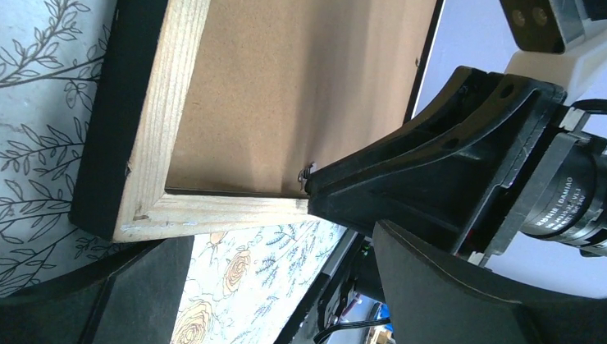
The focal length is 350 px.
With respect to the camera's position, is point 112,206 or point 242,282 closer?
point 112,206

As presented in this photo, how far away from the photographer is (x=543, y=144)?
0.16 meters

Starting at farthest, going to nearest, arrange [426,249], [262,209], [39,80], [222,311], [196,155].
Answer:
[222,311]
[262,209]
[196,155]
[426,249]
[39,80]

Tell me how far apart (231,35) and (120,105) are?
5.6 cm

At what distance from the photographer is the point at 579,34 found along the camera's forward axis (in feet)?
0.56

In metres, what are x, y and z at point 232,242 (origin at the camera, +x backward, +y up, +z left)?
(-0.188, -0.038, 0.038)

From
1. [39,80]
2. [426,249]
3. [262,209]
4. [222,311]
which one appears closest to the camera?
[39,80]

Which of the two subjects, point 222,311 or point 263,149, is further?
point 222,311

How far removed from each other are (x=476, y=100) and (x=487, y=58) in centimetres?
41.5

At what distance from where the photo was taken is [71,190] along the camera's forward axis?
0.327 feet

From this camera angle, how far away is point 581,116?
153 mm

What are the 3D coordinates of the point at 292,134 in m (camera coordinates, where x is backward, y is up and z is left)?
(-0.196, 0.021, 0.006)

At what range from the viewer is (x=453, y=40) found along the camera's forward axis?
0.56 meters

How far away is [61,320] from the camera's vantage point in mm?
60

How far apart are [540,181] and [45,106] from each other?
0.643 feet

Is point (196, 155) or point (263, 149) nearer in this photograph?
point (196, 155)

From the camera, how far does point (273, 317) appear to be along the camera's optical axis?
26.8cm

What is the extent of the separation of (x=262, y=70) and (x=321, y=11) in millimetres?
62

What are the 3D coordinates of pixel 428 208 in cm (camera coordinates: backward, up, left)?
(-18.3, -1.9, -6.4)

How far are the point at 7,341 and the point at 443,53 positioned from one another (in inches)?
24.59

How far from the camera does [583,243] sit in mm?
200

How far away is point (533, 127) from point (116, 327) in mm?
174

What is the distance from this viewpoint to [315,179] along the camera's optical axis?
8.54 inches
